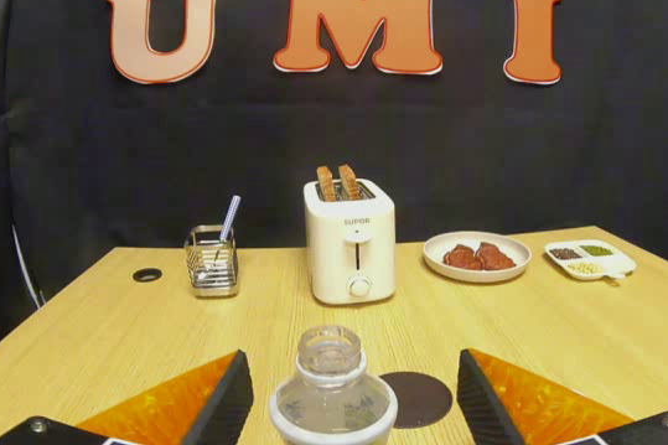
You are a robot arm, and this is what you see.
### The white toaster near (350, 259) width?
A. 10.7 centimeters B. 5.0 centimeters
A

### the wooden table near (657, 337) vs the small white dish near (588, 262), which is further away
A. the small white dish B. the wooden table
A

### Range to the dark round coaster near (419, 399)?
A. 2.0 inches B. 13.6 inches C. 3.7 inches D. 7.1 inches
B

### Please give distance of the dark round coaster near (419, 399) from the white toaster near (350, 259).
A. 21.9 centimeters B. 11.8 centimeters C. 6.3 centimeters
A

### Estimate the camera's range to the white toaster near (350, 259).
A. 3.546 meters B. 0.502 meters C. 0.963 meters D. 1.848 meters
B

